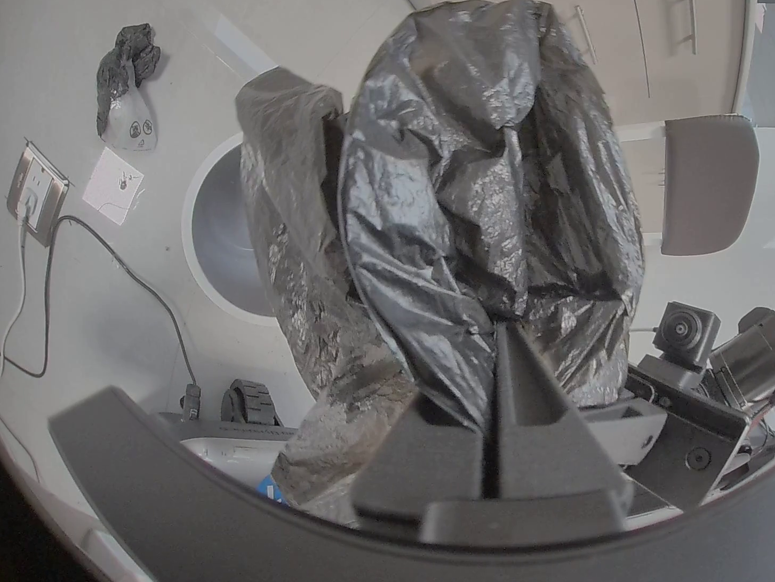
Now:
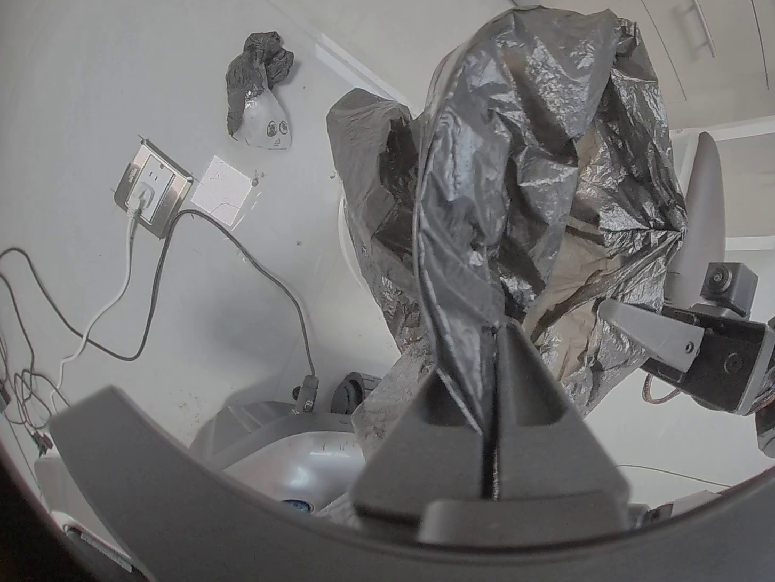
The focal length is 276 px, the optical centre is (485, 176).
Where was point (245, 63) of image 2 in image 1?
[113, 60]
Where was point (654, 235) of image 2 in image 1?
moved
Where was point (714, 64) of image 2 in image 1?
[596, 72]
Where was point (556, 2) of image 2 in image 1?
[443, 1]
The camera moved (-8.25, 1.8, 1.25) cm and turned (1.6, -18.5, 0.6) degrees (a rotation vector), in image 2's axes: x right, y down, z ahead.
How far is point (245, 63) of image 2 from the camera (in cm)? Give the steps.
Match in image 1: (113, 60)
Lens distortion: too large to triangulate
Estimated depth ≈ 30.2 cm
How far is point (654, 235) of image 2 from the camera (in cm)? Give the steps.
Match in image 1: it moved, so can't triangulate
Estimated depth ≈ 13.4 cm
